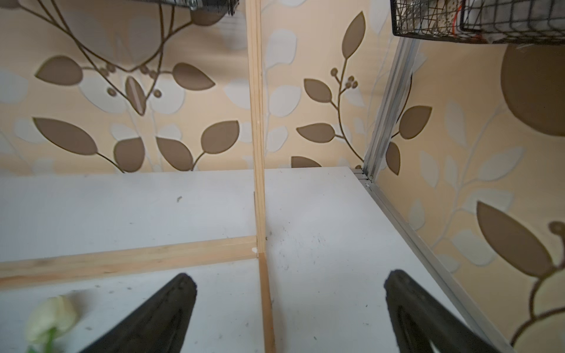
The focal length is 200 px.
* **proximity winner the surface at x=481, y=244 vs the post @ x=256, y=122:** The post @ x=256, y=122
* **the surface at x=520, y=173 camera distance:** 0.272 meters
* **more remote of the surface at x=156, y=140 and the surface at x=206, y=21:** The surface at x=156, y=140
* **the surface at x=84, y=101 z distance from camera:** 0.400 meters
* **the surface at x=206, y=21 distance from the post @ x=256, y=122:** 0.306 meters
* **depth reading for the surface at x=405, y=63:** 0.436 meters
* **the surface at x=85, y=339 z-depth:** 0.228 meters
